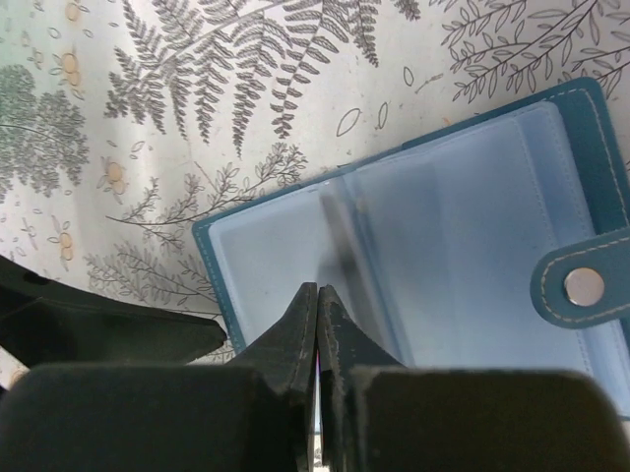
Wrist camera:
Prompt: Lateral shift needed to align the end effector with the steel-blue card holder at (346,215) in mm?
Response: right 10 mm

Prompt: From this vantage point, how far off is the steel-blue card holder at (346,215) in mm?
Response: 155 mm

